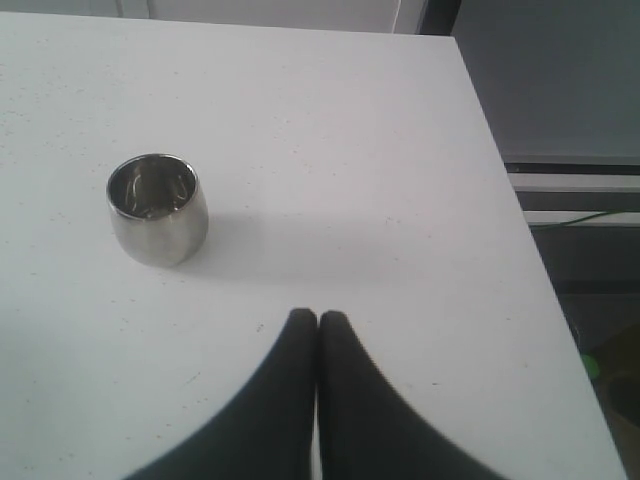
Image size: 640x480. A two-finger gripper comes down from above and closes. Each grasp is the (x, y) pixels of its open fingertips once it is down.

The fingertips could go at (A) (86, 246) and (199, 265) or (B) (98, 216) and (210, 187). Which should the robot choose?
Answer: B

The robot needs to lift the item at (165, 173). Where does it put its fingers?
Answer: [[98, 224], [213, 196]]

